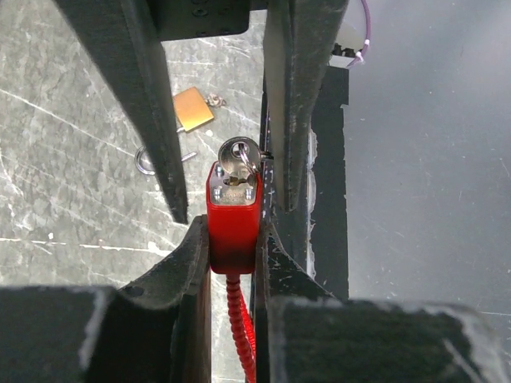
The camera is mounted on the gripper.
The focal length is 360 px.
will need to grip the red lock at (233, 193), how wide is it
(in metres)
0.017 m.
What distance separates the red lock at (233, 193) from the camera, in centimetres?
11.9 cm.
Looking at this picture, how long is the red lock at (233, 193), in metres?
0.034 m.
